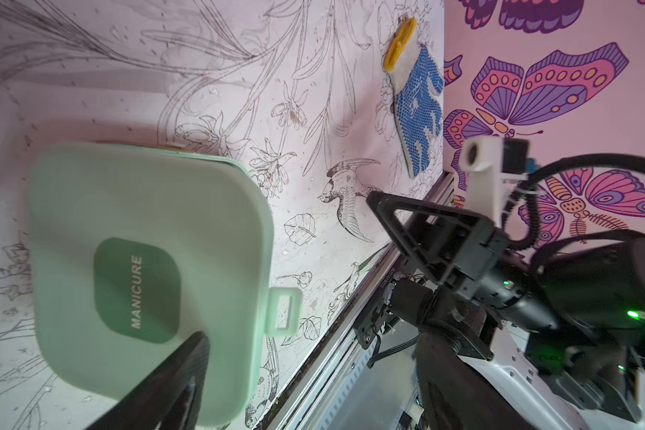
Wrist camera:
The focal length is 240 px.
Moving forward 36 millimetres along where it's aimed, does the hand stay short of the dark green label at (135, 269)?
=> No
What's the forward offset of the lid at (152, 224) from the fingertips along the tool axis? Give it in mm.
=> The lid at (152, 224): 23 millimetres.
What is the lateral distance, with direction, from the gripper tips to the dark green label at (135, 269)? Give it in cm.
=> 7.5 centimetres left to line up with the dark green label at (135, 269).
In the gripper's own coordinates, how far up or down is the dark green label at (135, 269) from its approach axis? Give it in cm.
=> In the gripper's own frame, the vertical correction needed to align with the dark green label at (135, 269) is 2.2 centimetres up.
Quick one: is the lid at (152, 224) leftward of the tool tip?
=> Yes
